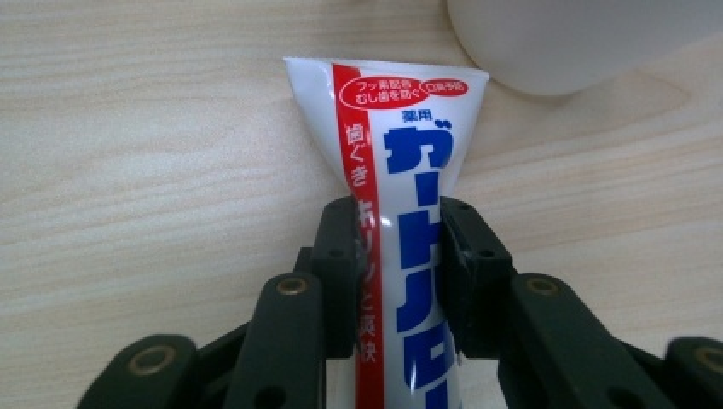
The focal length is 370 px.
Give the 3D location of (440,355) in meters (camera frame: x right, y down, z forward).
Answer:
(0.019, 0.036, 0.088)

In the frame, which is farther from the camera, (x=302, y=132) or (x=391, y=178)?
(x=302, y=132)

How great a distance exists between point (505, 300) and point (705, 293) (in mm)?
122

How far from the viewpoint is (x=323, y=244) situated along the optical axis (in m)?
0.08

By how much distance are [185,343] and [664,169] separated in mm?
167

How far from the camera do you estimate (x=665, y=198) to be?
5.46 inches

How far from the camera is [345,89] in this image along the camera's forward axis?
89mm

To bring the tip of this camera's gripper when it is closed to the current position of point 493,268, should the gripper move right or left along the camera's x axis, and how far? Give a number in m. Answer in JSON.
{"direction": "right", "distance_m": 0.017}

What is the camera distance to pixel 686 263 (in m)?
0.14

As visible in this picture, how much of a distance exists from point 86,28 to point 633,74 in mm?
192

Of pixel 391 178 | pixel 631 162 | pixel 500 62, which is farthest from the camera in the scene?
pixel 631 162

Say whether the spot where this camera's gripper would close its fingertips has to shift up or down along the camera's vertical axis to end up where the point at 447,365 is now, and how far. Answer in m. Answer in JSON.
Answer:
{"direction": "down", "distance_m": 0.031}

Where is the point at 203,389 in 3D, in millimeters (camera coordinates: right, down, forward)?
(-26, 31, 61)

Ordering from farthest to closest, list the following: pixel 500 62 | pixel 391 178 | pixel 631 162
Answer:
pixel 631 162, pixel 500 62, pixel 391 178

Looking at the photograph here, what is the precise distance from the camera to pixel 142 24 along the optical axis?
0.395ft

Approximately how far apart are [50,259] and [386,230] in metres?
0.11

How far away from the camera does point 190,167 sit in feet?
0.40

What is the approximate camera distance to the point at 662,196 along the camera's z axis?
5.45 inches

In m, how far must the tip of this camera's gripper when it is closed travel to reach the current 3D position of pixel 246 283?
0.05

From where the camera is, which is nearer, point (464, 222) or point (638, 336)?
point (464, 222)

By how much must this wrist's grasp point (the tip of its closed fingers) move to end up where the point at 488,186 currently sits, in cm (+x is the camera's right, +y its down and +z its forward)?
(3.6, -1.4, 1.8)

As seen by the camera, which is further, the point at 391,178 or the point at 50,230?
the point at 50,230

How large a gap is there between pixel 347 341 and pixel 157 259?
7.7 cm

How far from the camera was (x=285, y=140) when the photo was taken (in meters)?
0.12

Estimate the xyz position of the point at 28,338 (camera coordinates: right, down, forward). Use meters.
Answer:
(-0.106, 0.042, 0.116)

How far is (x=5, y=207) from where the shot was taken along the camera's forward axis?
0.12 metres

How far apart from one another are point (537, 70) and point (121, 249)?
0.14 m
